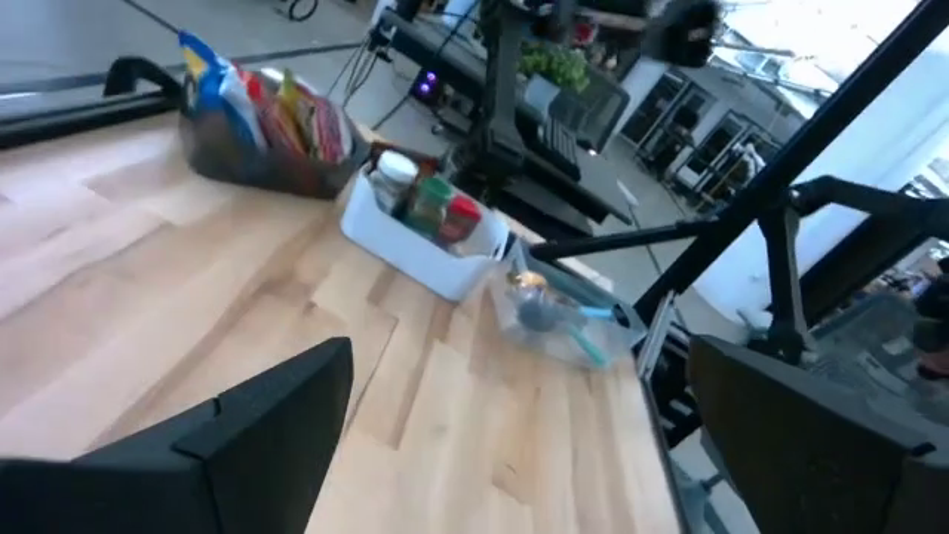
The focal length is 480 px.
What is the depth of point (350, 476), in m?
0.348
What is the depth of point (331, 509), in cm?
32.3
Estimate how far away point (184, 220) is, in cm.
45.4
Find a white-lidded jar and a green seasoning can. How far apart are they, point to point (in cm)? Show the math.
White-lidded jar: at (393, 175), depth ≈ 54.2 cm
Green seasoning can: at (433, 193), depth ≈ 54.5 cm
Offset in the image plane ≈ 4.9 cm
Depth offset = 54.5 - 54.2 = 0.3 cm
Straight-line distance = √(offset in the image plane² + depth offset²) = √(4.9² + 0.3²) = 4.9 cm
